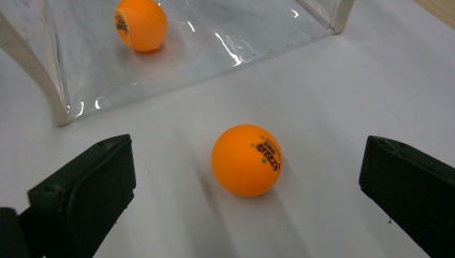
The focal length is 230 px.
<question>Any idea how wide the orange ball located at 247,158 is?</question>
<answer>Approx. 3.7 cm.</answer>
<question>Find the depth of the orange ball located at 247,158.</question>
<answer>Approx. 11.3 cm.</answer>
